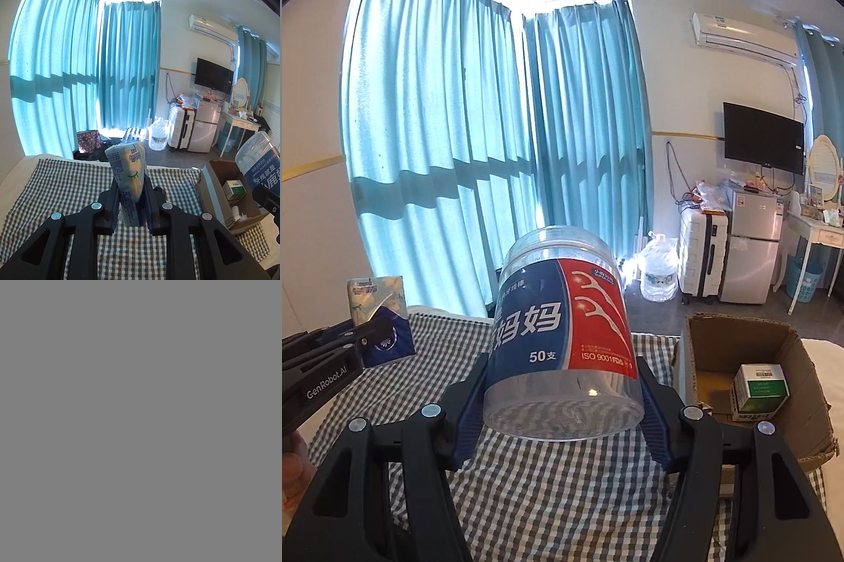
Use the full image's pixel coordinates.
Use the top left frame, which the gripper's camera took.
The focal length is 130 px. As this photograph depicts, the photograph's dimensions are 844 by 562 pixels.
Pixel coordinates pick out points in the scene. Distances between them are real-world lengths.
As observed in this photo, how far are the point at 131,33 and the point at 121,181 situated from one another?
7.312 ft

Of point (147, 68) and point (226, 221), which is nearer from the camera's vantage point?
point (226, 221)

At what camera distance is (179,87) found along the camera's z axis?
6.174 feet

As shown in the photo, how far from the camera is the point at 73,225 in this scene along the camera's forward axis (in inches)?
2.31

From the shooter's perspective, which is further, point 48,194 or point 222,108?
point 222,108

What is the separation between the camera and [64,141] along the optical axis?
111.2 centimetres

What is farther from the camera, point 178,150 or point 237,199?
point 178,150

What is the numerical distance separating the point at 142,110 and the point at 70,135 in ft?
4.051

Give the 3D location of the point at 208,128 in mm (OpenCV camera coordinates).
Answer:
(1009, -173, 1761)

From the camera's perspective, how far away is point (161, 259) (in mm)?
269

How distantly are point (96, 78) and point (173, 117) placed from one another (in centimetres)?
127.6

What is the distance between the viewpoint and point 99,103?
2.018 meters

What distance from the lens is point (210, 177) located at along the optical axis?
1.338 feet

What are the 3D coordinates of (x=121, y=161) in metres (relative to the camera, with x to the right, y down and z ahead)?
(-0.014, 0.015, 0.093)

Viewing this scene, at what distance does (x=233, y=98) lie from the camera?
5.801ft

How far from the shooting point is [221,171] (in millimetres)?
481

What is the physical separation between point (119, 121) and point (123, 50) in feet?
3.894
